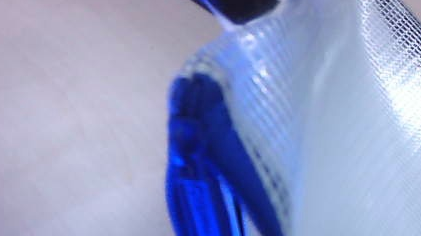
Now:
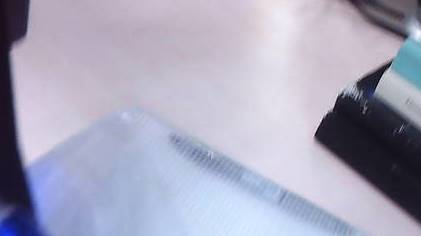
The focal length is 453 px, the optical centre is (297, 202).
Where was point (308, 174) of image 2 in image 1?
hidden
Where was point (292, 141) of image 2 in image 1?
hidden
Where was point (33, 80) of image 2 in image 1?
[139, 44]
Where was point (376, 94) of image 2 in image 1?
out of view
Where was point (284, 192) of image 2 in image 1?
hidden
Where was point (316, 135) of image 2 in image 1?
hidden
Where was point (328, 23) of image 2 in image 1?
out of view
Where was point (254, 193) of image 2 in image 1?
hidden
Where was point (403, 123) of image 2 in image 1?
out of view
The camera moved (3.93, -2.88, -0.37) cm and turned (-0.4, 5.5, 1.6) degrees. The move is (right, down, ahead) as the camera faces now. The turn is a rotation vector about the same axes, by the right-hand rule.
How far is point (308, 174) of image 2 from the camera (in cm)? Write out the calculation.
Match in image 1: hidden, so can't triangulate
Depth by eye ≈ 35.7 cm
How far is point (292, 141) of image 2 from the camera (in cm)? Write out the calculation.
Match in image 1: hidden, so can't triangulate
Depth by eye ≈ 37.6 cm
